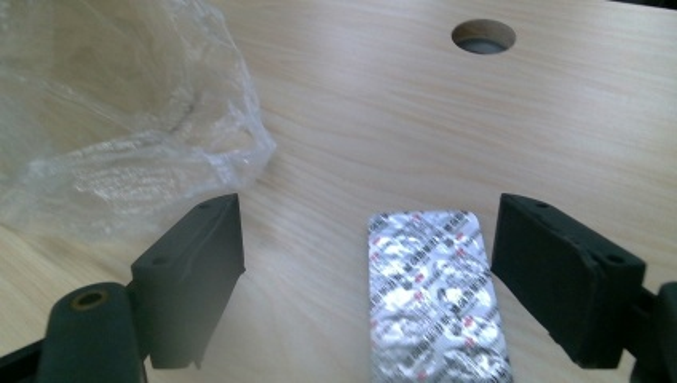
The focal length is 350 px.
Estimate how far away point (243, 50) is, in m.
0.307
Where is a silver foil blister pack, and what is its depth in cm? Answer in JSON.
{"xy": [438, 340], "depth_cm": 14.7}
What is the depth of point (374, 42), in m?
0.292
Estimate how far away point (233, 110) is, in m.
0.238
